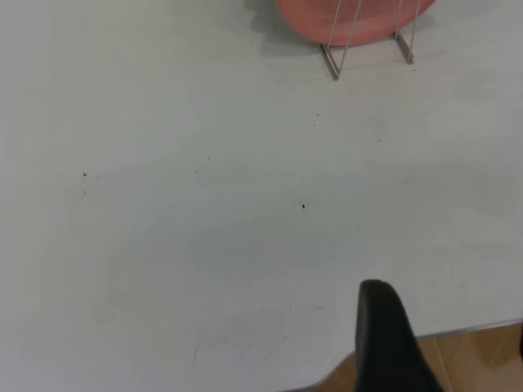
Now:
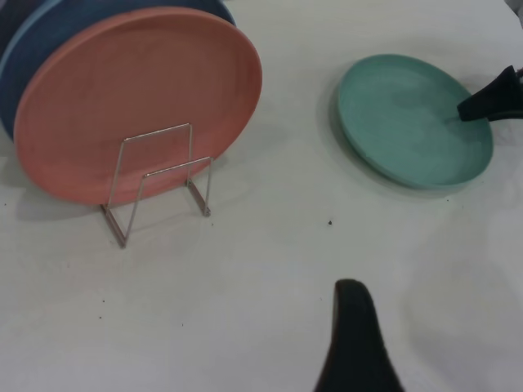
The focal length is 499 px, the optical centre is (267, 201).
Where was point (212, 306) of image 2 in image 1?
[406, 131]
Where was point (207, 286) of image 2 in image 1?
[402, 115]
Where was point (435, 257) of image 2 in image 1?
out of view
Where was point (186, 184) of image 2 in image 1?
[394, 36]
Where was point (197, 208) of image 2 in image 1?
[401, 57]
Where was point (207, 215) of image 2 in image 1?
[410, 63]
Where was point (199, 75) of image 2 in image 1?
out of view
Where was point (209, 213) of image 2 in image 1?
[412, 61]
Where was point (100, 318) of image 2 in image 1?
[313, 126]
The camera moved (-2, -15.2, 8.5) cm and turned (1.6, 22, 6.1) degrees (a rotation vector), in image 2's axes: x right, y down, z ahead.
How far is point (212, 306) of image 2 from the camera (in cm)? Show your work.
Match in image 1: (406, 131)
Lens distortion: small
Without the rotation = (406, 131) rotated by (-1.6, -22, -6.1) degrees = (204, 143)
Disparity in y = 143 - 306 = -163 px
Pixels from centre = 143 - 201 = -58 px
Depth = (focal length * move down - pixels from centre * move ahead) / disparity = (499 * (-15.2) - (-58) * 8.5) / (-163) = (-7584.8 - (-493)) / (-163) = -7091.8 / (-163) = 43.5 cm
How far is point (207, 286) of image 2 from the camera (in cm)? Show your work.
Match in image 1: (402, 115)
Lens distortion: small
Without the rotation = (402, 115) rotated by (-1.6, -22, -6.1) degrees = (198, 128)
Disparity in y = 128 - 286 = -158 px
Pixels from centre = 128 - 201 = -73 px
Depth = (focal length * move down - pixels from centre * move ahead) / disparity = (499 * (-15.2) - (-73) * 8.5) / (-158) = (-7584.8 - (-620.5)) / (-158) = -6964.3 / (-158) = 44.1 cm
